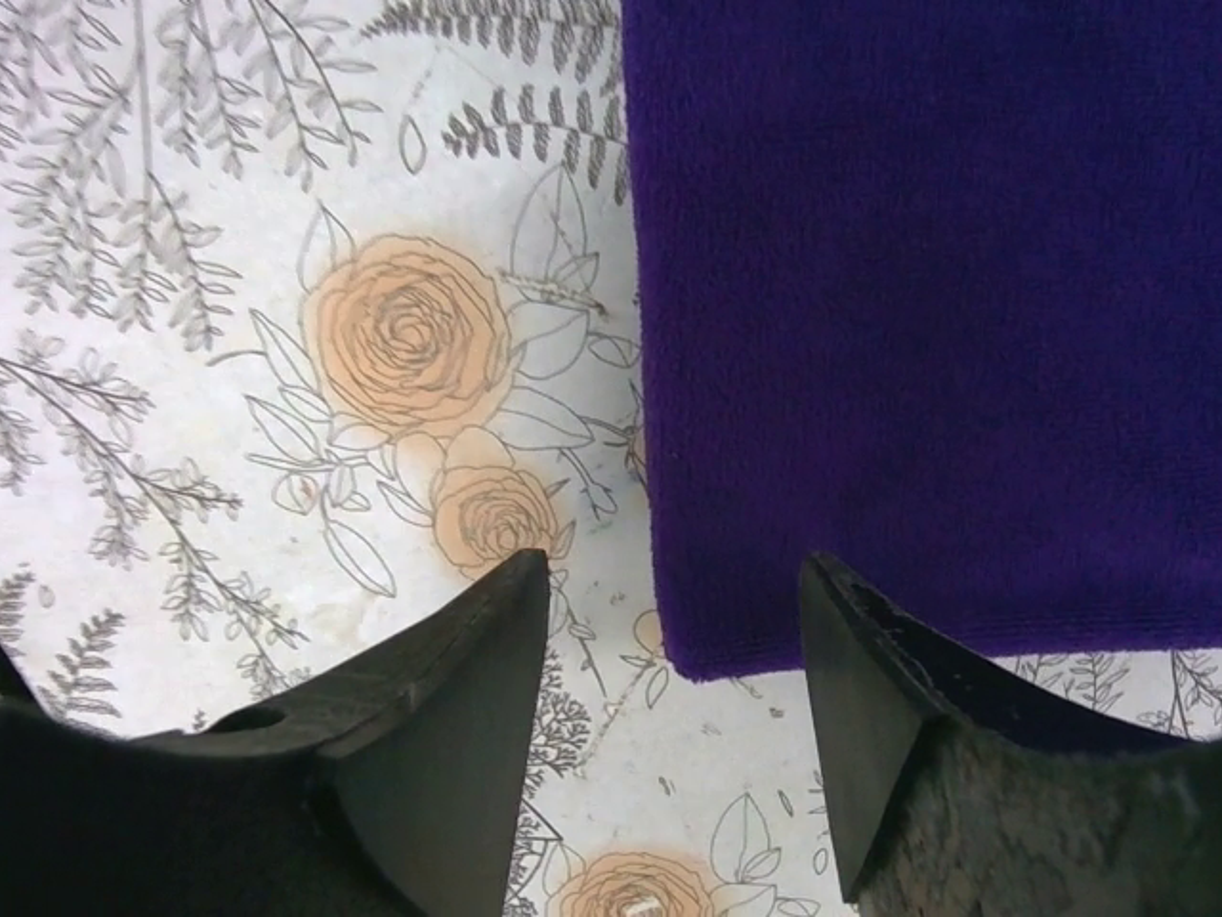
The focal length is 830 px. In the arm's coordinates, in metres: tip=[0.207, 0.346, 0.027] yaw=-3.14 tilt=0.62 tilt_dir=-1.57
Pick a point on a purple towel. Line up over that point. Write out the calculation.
Purple towel: at (1058, 239)
Spot straight below the gripper: (671, 539)
Gap right in the picture ≈ 0.070 m
Gap up in the picture ≈ 0.056 m
Picture right, in the arm's axes = (cos(yaw), sin(yaw)) = (cos(-3.14), sin(-3.14)) = (-1.000, -0.002)
Picture up, in the arm's axes = (-sin(yaw), cos(yaw)) = (0.002, -1.000)
Move = gap right × picture right + gap up × picture up = 0.070 × (-1.000, -0.002) + 0.056 × (0.002, -1.000) = (-0.070, -0.056) m
New position = tip + move = (0.207, 0.346) + (-0.070, -0.056) = (0.137, 0.290) m
Length of the move = √((-0.070)² + (-0.056)²) = 0.090 m
Lined up before moving (within 0.02 m)? 0.090 ≥ 0.02, so no
